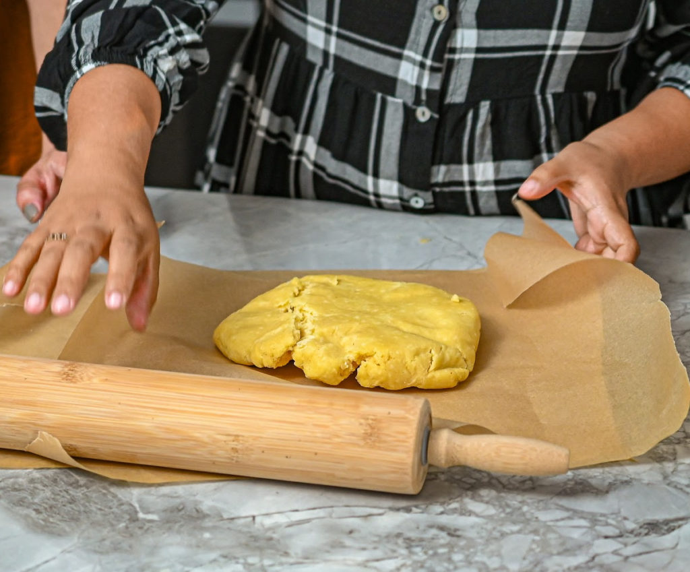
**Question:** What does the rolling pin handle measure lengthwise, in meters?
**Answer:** Maybe 0.096 m.

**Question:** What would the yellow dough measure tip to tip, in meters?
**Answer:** around 0.215 m

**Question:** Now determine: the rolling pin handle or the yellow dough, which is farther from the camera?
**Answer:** Probably the yellow dough.

